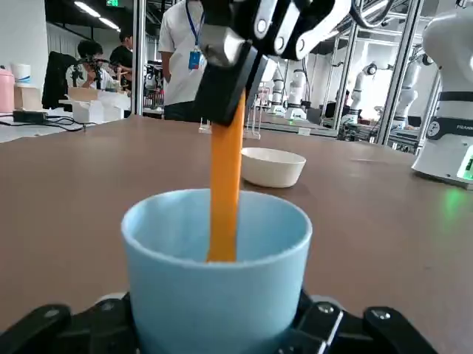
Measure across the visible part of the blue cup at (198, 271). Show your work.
True size ≈ 5.6 cm
Edge pixels: (128, 271), (304, 271)
Size in pixels = 304 - 128 = 176 px
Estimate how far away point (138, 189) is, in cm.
38.9
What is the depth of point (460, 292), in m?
0.238
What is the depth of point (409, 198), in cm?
50.2
